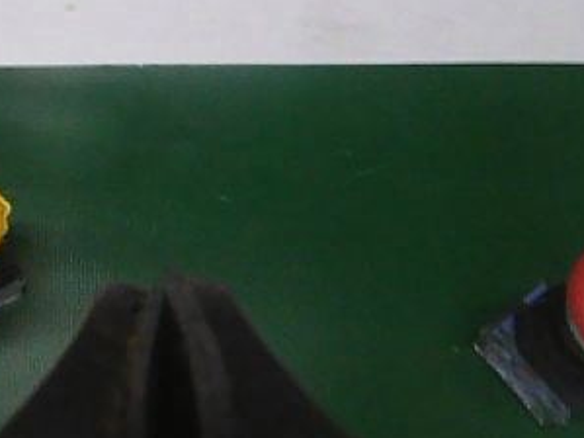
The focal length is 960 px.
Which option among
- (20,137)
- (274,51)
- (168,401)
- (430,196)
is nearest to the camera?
(168,401)

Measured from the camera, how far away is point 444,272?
0.34 m

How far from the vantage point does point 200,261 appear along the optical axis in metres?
0.33

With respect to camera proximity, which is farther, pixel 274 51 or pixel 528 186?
pixel 274 51

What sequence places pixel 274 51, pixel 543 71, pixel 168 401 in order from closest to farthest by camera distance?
pixel 168 401 < pixel 543 71 < pixel 274 51

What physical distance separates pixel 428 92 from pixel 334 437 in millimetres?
289

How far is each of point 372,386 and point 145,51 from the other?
0.599ft

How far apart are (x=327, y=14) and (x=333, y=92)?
0.10 m

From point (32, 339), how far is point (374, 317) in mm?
114

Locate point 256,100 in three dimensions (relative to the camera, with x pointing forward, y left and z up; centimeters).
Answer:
(34.8, 1.2, 4.3)

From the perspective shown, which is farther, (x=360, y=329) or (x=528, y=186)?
(x=528, y=186)

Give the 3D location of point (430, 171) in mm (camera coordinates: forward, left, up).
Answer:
(352, -49, 17)

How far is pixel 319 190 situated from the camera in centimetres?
34.2

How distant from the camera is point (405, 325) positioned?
333 mm

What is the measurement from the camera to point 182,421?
101 mm

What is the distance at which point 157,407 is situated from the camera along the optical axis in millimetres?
109

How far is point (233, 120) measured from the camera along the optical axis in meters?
0.34

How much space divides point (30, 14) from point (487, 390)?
0.24 meters

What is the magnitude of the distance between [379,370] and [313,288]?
0.110 ft

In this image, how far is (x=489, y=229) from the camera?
13.76 inches

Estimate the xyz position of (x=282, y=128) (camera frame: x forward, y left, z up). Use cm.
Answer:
(34.7, 0.3, 3.3)

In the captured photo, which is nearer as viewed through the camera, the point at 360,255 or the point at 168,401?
the point at 168,401

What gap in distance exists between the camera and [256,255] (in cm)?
33.1
